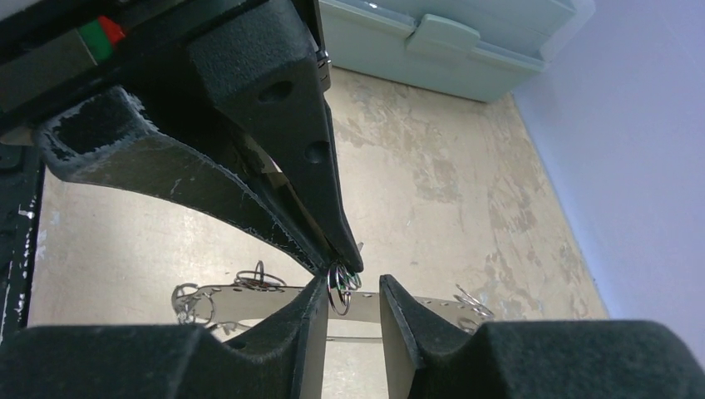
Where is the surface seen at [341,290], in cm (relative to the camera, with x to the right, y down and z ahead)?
(-0.8, 3.7, 15.5)

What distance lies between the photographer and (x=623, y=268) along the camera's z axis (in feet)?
1.875

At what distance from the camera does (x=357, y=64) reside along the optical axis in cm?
52.3

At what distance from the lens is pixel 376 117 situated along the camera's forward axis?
0.527 meters

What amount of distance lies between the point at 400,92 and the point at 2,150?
47.6cm

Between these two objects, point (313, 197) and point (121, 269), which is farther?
point (121, 269)

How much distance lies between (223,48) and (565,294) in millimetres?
606

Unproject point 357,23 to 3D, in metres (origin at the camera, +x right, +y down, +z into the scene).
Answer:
(-0.003, -0.226, 0.451)

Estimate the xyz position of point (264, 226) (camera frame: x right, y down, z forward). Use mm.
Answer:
(-32, 7, 121)

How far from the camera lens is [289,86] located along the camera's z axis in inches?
2.93

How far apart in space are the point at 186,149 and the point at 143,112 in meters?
0.013

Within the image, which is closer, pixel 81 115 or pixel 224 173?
pixel 81 115

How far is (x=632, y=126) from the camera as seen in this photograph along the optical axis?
0.558 metres

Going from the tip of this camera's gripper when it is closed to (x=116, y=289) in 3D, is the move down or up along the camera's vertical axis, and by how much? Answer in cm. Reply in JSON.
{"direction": "down", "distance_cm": 4.8}

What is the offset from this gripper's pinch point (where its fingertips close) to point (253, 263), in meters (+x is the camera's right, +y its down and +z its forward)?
(-0.107, 0.034, 0.221)

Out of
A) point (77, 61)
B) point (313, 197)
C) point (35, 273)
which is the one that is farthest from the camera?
point (35, 273)

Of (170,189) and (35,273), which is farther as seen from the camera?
(35,273)

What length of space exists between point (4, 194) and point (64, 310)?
0.114m

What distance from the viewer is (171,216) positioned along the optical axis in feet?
1.163

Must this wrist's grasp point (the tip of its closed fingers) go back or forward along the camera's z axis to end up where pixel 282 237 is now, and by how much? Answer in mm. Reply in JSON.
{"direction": "back", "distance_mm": 21}

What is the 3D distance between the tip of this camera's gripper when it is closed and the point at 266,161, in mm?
58

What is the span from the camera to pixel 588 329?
0.034 metres

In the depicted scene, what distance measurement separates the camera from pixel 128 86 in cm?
7.0

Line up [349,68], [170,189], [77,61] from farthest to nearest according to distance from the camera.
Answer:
[349,68], [170,189], [77,61]

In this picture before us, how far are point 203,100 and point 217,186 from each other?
23mm

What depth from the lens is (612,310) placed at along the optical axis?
57.1cm

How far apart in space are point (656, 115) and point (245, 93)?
2.178 feet
